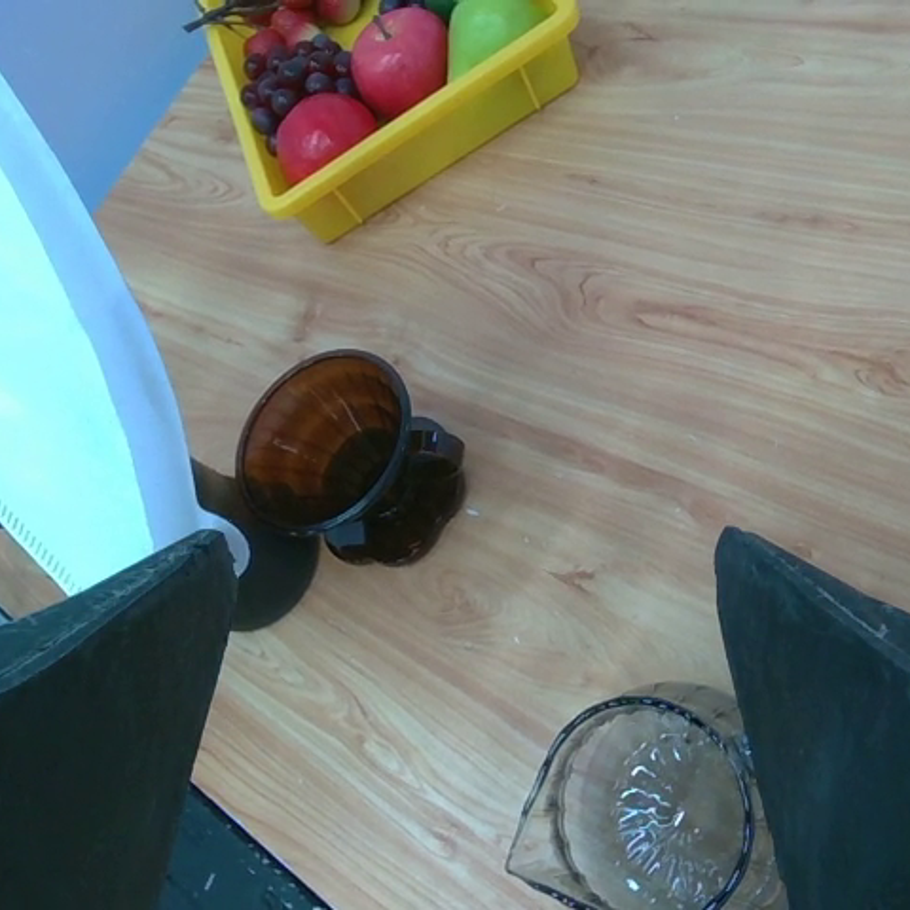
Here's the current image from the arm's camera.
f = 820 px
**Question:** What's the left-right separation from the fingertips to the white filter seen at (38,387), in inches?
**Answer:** I'd say 2.7 in to the left.

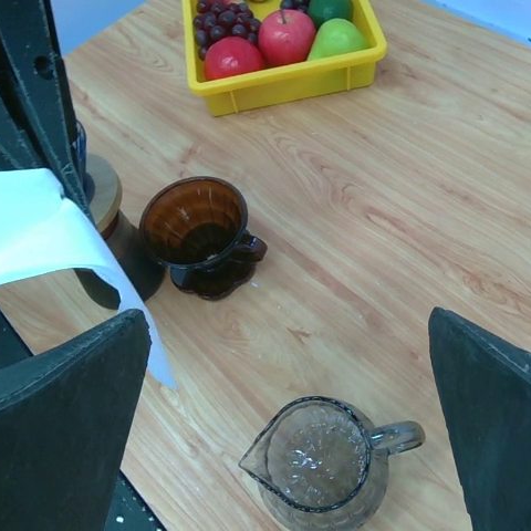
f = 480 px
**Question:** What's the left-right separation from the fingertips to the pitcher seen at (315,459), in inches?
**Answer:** I'd say 0.9 in to the right.

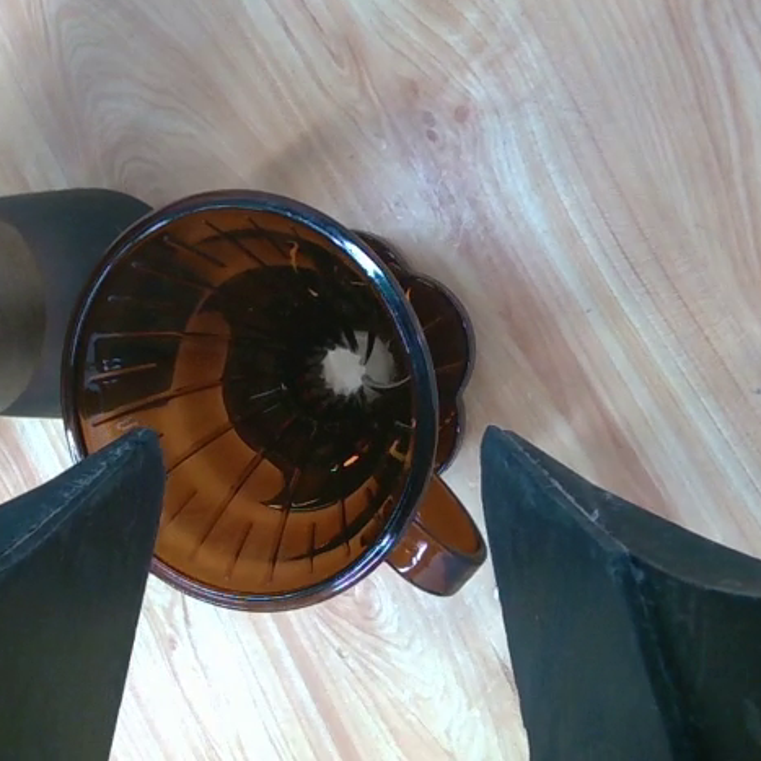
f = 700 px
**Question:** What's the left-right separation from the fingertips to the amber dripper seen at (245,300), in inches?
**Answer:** I'd say 0.8 in to the left.

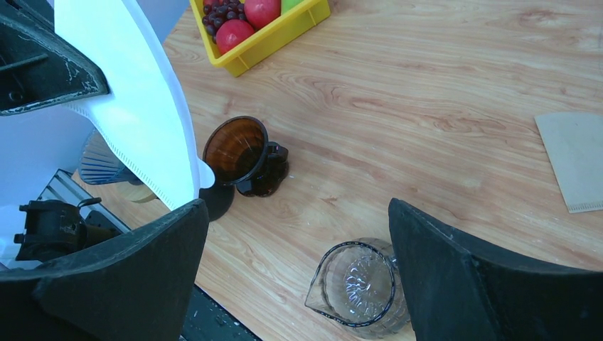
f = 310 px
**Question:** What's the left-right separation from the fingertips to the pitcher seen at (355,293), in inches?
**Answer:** I'd say 2.3 in to the right.

